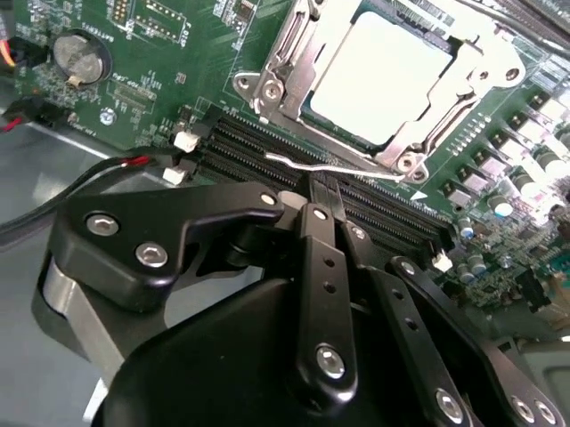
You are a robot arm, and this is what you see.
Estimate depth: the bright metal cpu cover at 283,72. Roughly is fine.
143mm from the camera.
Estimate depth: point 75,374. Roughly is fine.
109mm from the camera.
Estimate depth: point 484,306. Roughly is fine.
232mm from the camera.
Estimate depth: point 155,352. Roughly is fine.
58mm from the camera.
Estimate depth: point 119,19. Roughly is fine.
140mm from the camera.
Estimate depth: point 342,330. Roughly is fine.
72mm from the camera.
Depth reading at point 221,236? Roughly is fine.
Close to 108mm.
